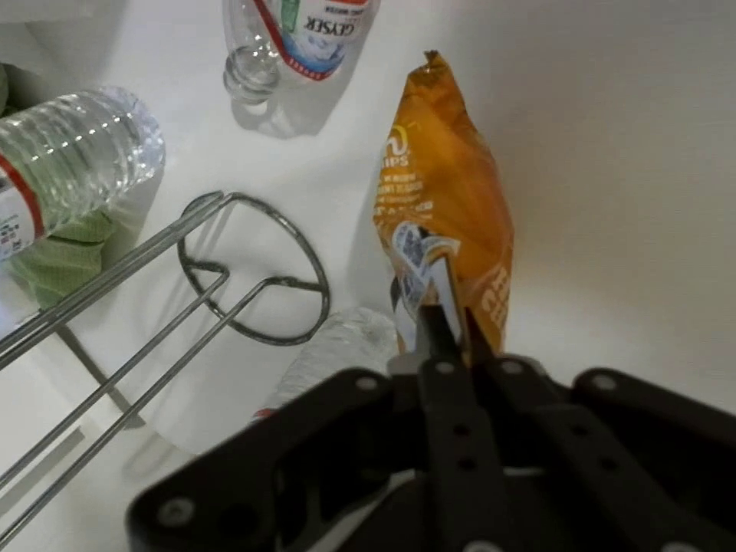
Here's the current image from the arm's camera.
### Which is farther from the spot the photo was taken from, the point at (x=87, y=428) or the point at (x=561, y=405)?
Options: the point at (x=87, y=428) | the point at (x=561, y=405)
the point at (x=87, y=428)

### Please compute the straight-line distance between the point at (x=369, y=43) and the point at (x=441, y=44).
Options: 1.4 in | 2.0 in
1.4 in

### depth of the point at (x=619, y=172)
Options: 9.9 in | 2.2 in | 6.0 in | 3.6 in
9.9 in

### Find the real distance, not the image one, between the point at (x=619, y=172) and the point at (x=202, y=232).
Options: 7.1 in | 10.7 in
10.7 in

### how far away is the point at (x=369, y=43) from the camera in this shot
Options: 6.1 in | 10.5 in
10.5 in

